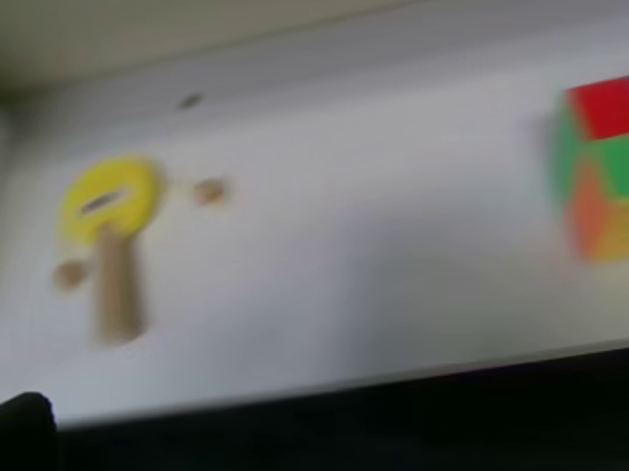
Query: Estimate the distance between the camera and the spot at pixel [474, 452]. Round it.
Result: The depth is 29 cm.
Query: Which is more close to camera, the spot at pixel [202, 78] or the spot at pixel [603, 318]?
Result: I'd say the spot at pixel [603, 318].
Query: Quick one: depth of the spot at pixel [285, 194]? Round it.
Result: It's roughly 28 cm from the lens.
